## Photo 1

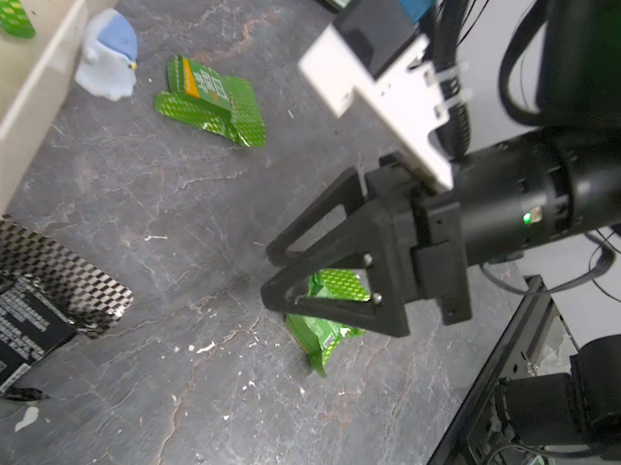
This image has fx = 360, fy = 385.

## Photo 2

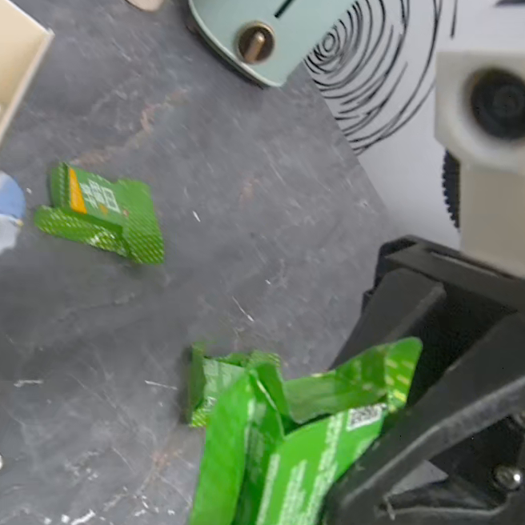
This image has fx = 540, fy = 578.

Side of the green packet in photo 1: left.
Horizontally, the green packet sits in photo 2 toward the left.
